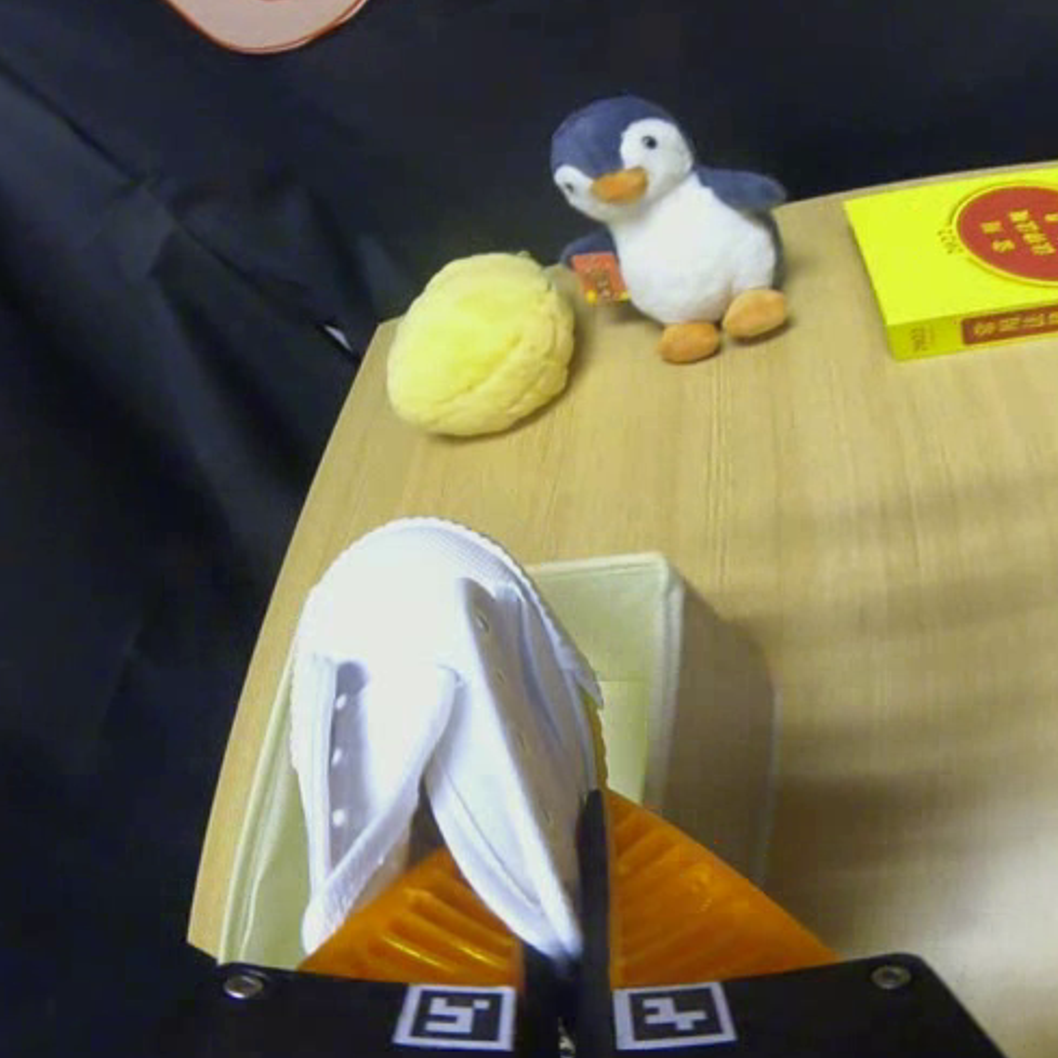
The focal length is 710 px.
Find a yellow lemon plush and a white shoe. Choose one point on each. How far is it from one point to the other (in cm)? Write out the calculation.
Yellow lemon plush: pixel (479, 353), depth ~ 49.8 cm
White shoe: pixel (440, 671), depth ~ 12.2 cm
Offset across the image ~ 16.6 cm
Depth offset = 49.8 - 12.2 = 37.6 cm
Straight-line distance = sqrt(offset across the image**2 + depth offset**2) = sqrt(16.6**2 + 37.6**2) = 41.1 cm
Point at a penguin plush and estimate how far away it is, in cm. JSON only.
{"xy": [689, 234], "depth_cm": 44.8}
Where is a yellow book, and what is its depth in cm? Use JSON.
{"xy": [1035, 249], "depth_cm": 37.6}
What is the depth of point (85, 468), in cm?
79.7
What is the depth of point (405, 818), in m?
0.108
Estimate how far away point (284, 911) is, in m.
0.259
